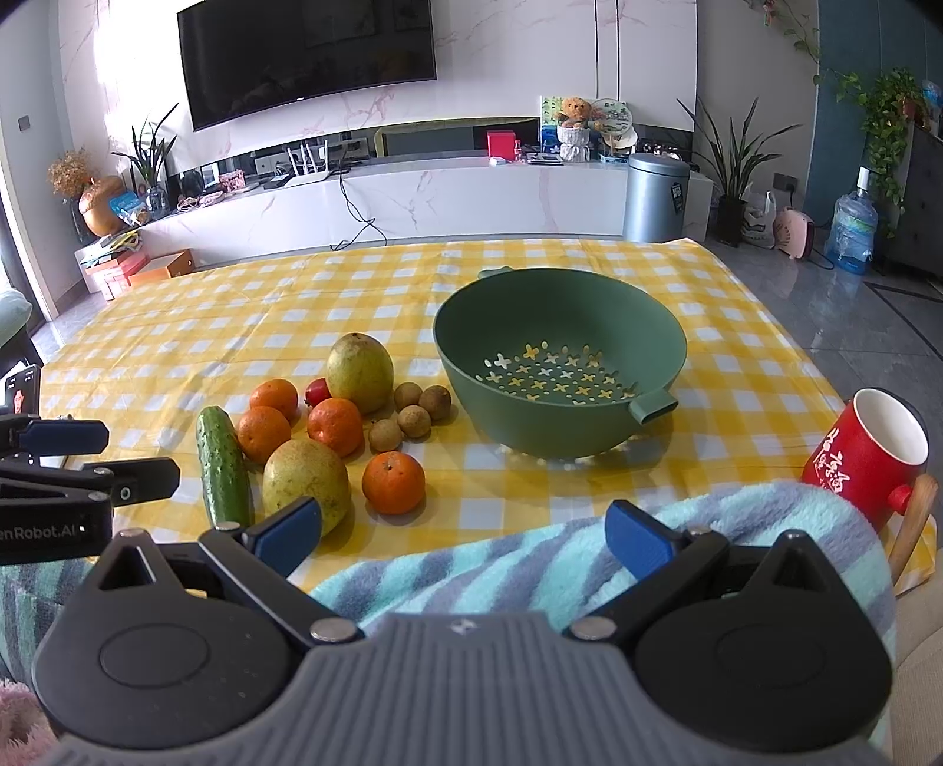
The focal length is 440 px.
(1) Would you mind estimating how wide the orange at 394,479 is? Answer in a sentence.
Solution: The estimated width of the orange at 394,479 is 1.7 in.
(2) What's the range from the camera to the cucumber? Answer in a sentence.
Solution: Measured from the camera, the cucumber is 10.9 in away.
(3) What depth would a depth sensor at the camera report for the yellow checked cloth? Answer in a sentence.
Solution: The depth of the yellow checked cloth is 20.0 in.
(4) Which is closer to the camera if you compare the grey bin and the orange at 394,479? Answer in a sentence.
Solution: In this photo, of the grey bin and the orange at 394,479, the one closer to the camera is the orange.
(5) What's the camera's distance to the green strainer bowl? Answer in a sentence.
Solution: The photo places the green strainer bowl at a depth of 16.6 in.
